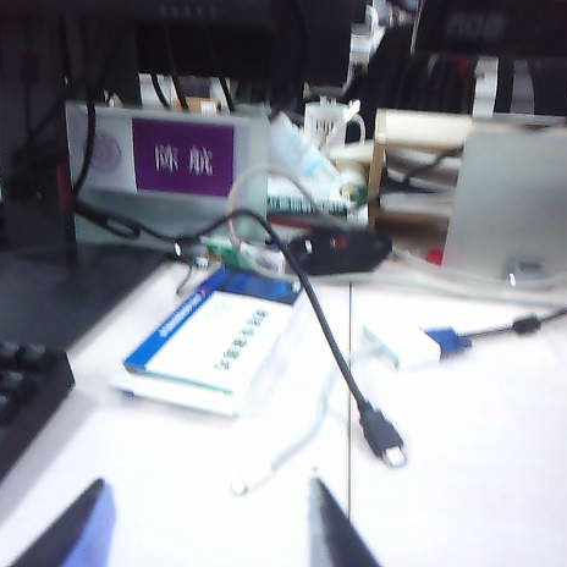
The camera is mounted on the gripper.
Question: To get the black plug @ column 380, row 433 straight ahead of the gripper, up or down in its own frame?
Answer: down

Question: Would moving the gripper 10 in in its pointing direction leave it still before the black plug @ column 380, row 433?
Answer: no

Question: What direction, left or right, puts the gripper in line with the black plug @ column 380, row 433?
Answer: right

